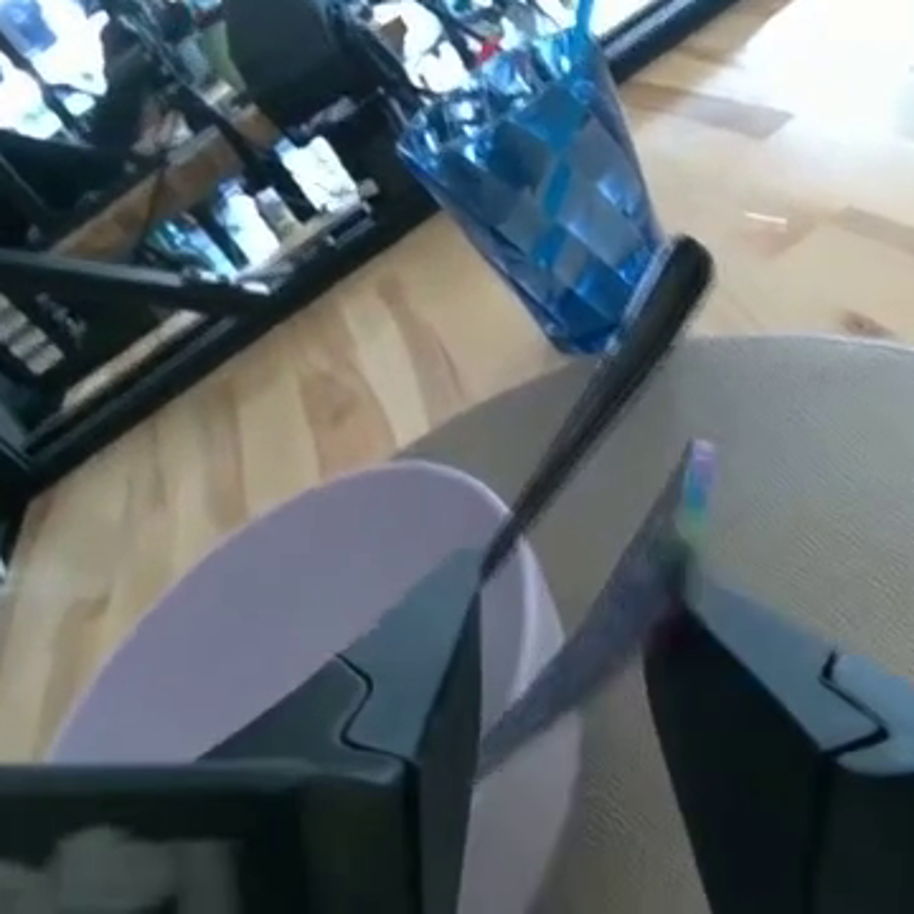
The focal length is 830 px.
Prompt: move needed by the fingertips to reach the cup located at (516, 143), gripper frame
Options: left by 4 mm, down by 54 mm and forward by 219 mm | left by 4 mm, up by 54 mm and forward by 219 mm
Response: left by 4 mm, up by 54 mm and forward by 219 mm

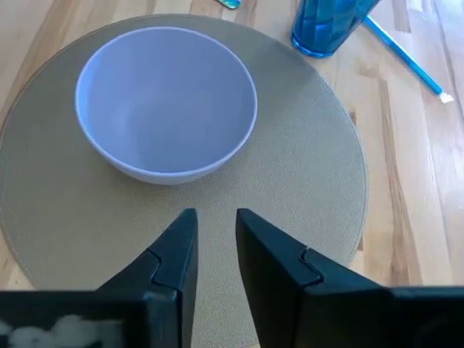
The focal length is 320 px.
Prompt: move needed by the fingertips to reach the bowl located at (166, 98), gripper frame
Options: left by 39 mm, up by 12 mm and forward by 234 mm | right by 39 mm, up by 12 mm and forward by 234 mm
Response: left by 39 mm, up by 12 mm and forward by 234 mm

